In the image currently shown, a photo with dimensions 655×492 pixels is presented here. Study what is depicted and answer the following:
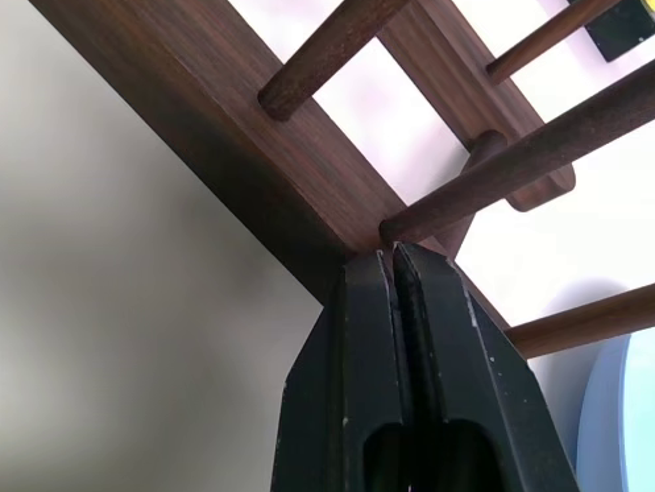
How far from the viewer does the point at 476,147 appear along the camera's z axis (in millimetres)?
187

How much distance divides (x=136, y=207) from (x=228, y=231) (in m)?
0.020

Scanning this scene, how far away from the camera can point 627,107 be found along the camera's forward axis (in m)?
0.074

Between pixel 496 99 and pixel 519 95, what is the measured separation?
2.0 cm

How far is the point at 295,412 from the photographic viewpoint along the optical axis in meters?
0.062

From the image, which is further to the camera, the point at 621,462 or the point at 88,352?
the point at 621,462

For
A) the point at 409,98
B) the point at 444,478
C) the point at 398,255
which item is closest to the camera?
the point at 444,478

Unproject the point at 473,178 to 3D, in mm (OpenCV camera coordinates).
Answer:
(27, -12, 93)

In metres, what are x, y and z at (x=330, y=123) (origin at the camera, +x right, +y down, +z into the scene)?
(0.001, -0.028, 0.117)

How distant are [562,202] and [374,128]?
10.3 centimetres

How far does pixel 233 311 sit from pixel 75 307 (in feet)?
0.098

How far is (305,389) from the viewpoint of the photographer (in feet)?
0.213

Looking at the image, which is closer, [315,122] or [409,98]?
[315,122]

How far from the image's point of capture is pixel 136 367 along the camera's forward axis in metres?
0.094

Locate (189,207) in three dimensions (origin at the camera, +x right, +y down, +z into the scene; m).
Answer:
(-0.030, -0.008, 0.112)

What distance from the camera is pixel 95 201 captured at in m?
0.101

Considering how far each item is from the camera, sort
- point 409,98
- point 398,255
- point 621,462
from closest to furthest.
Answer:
point 398,255 → point 621,462 → point 409,98

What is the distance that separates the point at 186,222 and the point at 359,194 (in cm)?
3.7

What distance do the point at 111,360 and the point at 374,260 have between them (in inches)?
1.95

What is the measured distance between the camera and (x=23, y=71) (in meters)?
0.102

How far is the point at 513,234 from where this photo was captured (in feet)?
0.622

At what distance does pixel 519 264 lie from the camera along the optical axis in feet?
0.605
